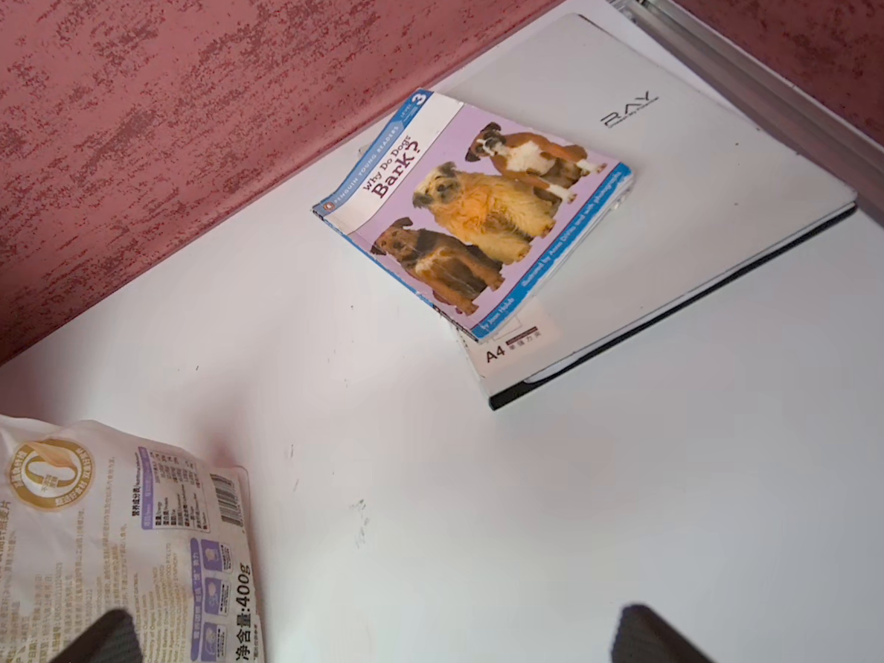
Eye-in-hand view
Input: If you're looking at the white pouch at (37,523) in the image and want to look at the dog book at (469,198) next, which way do you shift your gaze, left or right?
Output: Right
Input: From the camera's viewpoint, would 'go right of the white pouch at (37,523)' be a good hint for finding the dog book at (469,198)?
Output: Yes
